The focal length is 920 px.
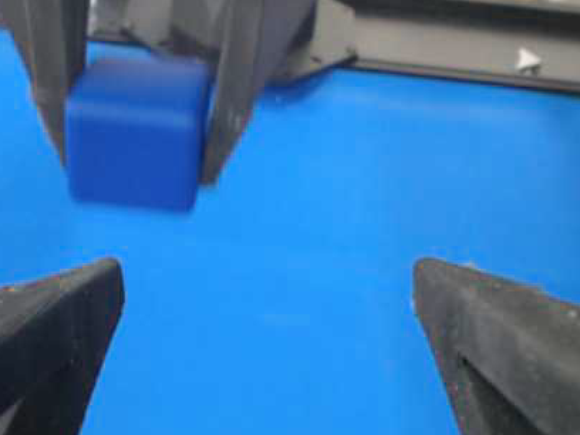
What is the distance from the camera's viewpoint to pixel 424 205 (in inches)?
25.86

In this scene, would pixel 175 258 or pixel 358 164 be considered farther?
pixel 358 164

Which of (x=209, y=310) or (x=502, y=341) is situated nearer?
(x=502, y=341)

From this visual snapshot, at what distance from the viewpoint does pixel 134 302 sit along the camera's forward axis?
542 millimetres

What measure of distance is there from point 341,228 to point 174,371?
175 mm

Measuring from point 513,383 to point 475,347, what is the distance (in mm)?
15

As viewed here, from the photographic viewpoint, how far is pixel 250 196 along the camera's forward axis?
25.22 inches

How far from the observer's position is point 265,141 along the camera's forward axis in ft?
2.277

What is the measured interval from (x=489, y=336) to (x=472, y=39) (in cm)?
77.9

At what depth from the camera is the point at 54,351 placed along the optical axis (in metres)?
0.123

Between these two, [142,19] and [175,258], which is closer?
[175,258]

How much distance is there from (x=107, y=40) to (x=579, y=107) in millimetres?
403

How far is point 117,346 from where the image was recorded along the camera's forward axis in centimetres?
51.2

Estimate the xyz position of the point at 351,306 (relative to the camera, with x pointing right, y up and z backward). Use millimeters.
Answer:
(38, -55, -570)

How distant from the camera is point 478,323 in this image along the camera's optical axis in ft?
0.406

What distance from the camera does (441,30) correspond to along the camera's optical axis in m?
0.866

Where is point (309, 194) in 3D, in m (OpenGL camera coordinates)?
(0.014, 0.016, -0.652)
